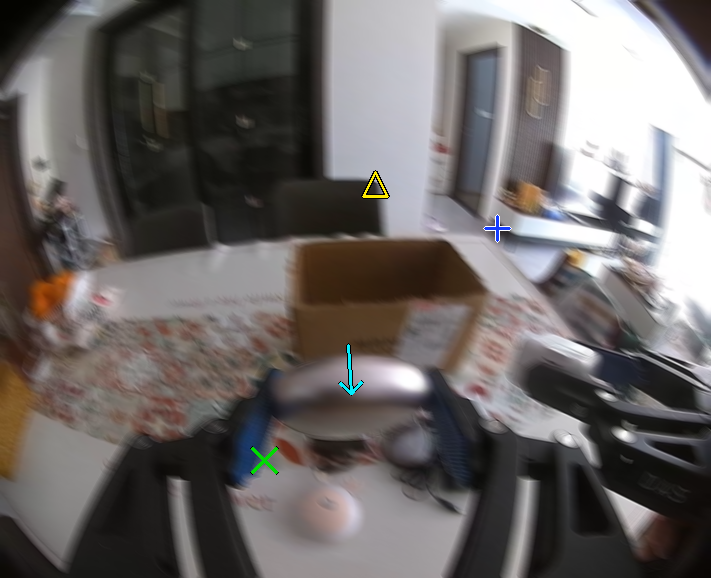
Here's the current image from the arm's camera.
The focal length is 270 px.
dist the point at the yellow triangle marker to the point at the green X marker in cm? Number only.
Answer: 83.8
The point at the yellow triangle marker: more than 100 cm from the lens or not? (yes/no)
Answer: no
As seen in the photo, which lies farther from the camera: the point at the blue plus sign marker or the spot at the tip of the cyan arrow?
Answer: point at the blue plus sign marker
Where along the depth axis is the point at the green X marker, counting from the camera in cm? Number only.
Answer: 28.9
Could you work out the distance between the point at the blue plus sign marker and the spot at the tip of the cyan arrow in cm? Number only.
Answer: 292.1
